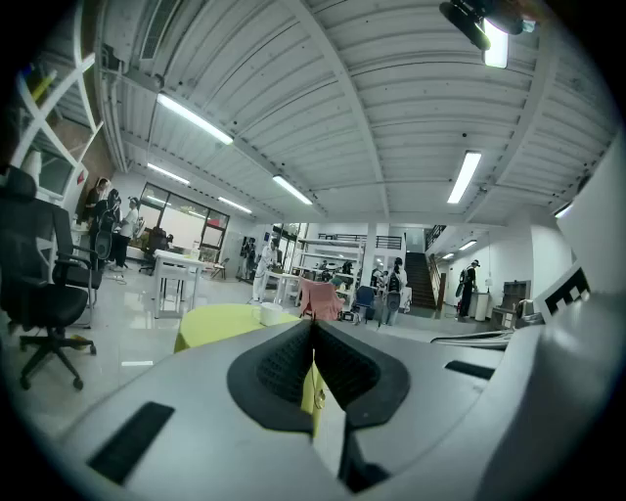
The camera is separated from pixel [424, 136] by 152 centimetres.
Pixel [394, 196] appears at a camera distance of 328 centimetres.
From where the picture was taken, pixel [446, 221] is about 330 centimetres away.
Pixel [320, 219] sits 535 centimetres from the camera.
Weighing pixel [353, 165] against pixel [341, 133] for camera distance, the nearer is pixel [341, 133].
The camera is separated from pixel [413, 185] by 268 centimetres.
